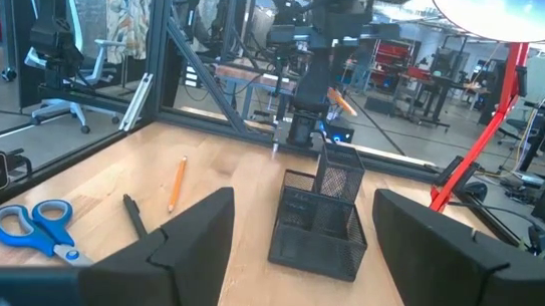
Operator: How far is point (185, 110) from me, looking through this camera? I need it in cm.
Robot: 81.4 cm.
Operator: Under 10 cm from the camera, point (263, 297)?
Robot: No.
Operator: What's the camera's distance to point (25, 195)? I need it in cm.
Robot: 41.0 cm.
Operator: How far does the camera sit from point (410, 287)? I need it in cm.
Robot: 8.5 cm.
